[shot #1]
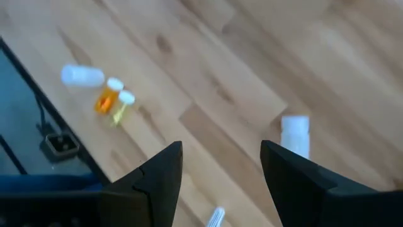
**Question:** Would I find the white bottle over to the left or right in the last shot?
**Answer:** Left

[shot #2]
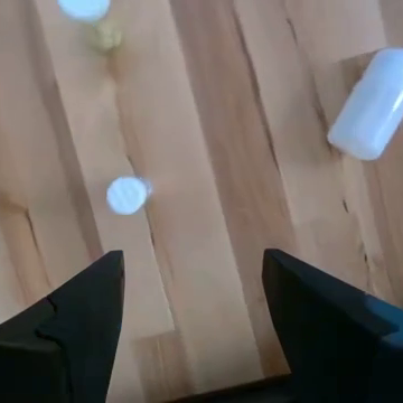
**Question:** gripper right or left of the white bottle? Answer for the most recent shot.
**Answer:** Left

